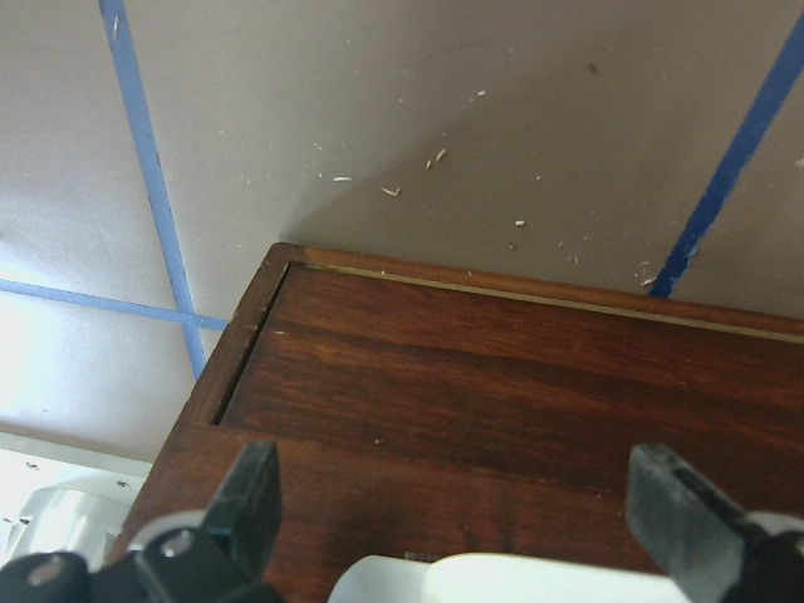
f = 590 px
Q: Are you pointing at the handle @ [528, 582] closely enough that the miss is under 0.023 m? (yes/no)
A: No
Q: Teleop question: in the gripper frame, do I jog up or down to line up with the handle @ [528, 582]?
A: Down
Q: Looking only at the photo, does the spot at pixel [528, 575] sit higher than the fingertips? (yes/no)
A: No
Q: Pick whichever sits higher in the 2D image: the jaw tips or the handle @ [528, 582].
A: The jaw tips
